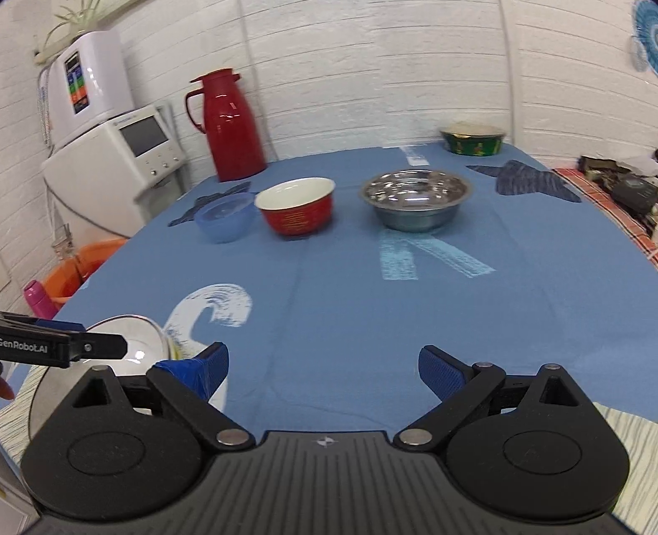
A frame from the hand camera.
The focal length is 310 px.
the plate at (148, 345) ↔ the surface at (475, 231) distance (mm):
385
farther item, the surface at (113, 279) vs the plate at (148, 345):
surface at (113, 279)
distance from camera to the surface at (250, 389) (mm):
227
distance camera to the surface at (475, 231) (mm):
357
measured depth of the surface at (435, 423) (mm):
61
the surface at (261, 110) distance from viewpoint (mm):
779
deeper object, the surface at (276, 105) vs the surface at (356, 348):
surface at (276, 105)
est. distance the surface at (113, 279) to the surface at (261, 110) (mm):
599
